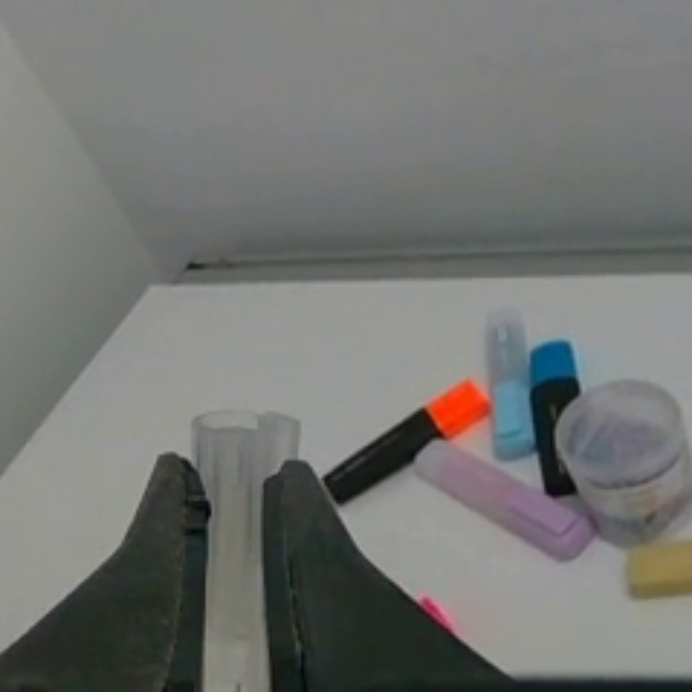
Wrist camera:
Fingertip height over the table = 13.6 inches.
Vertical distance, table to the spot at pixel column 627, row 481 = 1.7 inches.
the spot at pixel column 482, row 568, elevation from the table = 0.0 inches.
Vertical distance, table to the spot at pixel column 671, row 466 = 1.6 inches.
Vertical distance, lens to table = 17.2 inches.
